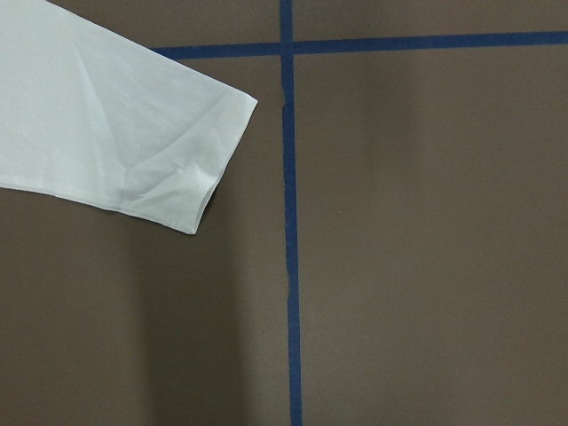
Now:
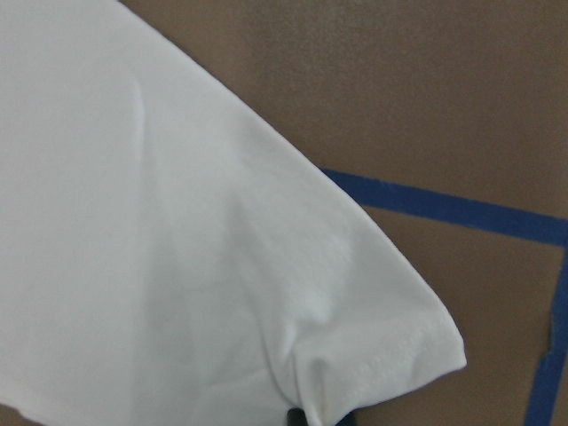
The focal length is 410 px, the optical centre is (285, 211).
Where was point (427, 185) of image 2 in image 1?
[212, 42]
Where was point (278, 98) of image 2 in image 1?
[138, 20]
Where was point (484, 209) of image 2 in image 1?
[239, 46]
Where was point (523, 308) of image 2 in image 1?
[268, 86]
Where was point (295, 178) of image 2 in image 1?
[153, 53]
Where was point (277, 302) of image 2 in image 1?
[159, 108]
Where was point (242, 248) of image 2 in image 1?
[139, 89]
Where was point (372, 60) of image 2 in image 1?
out of view
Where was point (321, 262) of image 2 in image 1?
[173, 86]
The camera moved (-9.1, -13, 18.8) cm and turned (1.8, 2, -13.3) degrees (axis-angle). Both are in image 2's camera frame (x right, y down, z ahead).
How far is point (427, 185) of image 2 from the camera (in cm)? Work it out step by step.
Match in image 1: (212, 42)
Lens distortion: small
Corrected for the turn = (212, 42) rotated by (-1.8, -2, 13.3) degrees = (237, 42)
Shift in x = 237 − 427 = -190 px
Pixels from centre = 237 − 285 = -48 px
Depth = (focal length × move right − pixels from centre × move ahead) ÷ shift = (410 × (-9.1) − (-48) × 18.8) ÷ (-190) = (-3731 − (-902.4)) ÷ (-190) = -2828.6 ÷ (-190) = 14.9 cm
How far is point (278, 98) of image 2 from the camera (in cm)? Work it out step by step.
Match in image 1: (138, 20)
Lens distortion: small
Corrected for the turn = (138, 20) rotated by (-1.8, -2, 13.3) degrees = (171, 3)
Shift in x = 171 − 278 = -107 px
Pixels from centre = 171 − 285 = -114 px
Depth = (focal length × move right − pixels from centre × move ahead) ÷ shift = (410 × (-9.1) − (-114) × 18.8) ÷ (-107) = (-3731 − (-2143.2)) ÷ (-107) = -1587.8 ÷ (-107) = 14.8 cm
